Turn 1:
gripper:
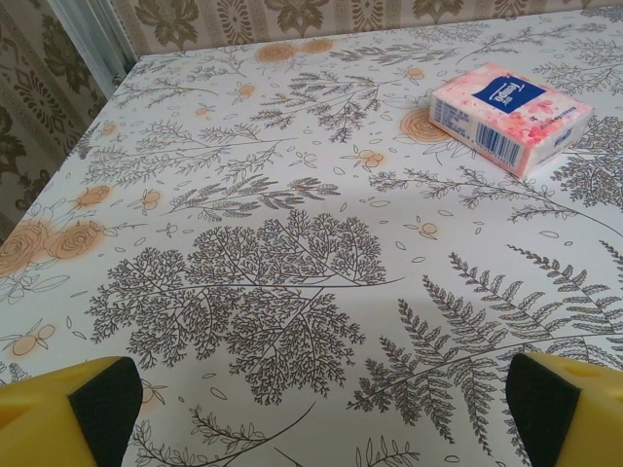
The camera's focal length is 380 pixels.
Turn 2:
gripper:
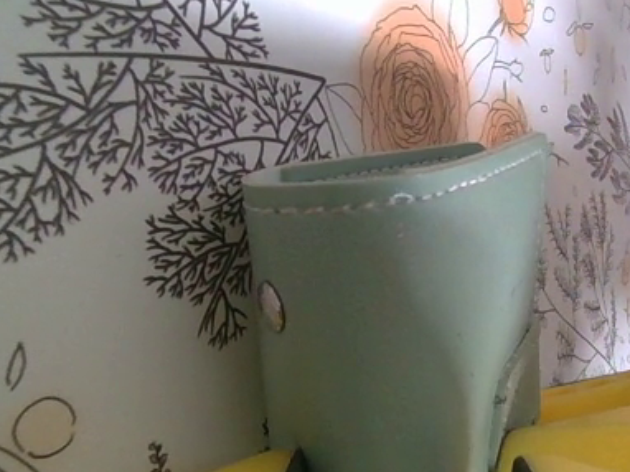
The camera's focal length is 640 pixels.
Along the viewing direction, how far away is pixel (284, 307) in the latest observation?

86 millimetres

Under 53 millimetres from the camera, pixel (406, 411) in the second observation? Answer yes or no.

no

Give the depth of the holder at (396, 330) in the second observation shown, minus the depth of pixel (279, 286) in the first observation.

-110 millimetres

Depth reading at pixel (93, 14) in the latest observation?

82 millimetres

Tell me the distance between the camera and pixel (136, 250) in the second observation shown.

88 millimetres

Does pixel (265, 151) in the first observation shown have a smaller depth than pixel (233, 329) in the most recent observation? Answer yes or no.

no

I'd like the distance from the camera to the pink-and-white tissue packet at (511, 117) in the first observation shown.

210 millimetres

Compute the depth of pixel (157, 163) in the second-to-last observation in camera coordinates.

274 millimetres

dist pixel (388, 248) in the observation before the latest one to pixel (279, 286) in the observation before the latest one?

60 millimetres

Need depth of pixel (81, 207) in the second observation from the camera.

82 millimetres

